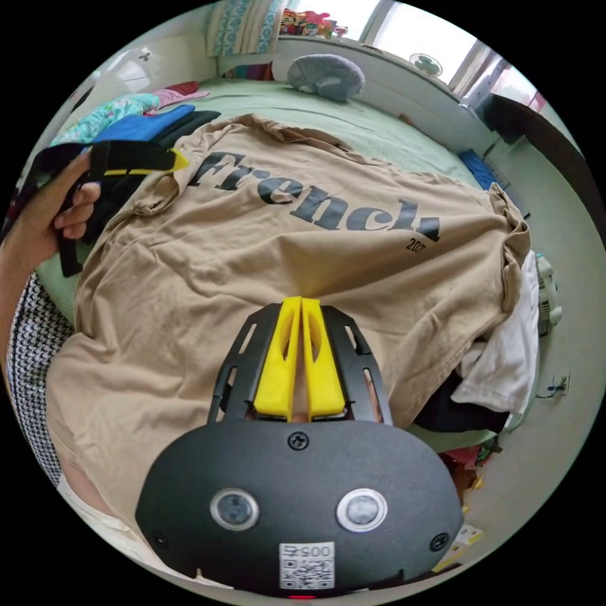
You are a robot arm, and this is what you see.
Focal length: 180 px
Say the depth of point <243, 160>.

23 cm.

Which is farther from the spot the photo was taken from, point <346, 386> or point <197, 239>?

Point <197, 239>.

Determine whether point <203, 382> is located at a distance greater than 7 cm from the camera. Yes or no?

Yes.

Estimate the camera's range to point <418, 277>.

16 cm.

